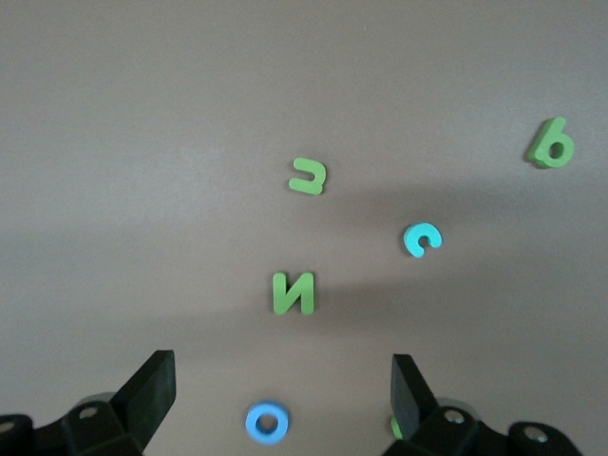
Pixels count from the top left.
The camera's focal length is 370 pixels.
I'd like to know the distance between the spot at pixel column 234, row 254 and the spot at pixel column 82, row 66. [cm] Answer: about 17.5 cm
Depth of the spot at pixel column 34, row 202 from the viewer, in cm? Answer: about 27.6 cm
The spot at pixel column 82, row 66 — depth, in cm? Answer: about 26.4 cm
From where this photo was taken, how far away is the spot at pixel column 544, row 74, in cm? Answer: about 26.0 cm
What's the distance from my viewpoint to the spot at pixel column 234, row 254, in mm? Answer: about 278 mm
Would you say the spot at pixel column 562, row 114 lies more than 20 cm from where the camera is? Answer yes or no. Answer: yes
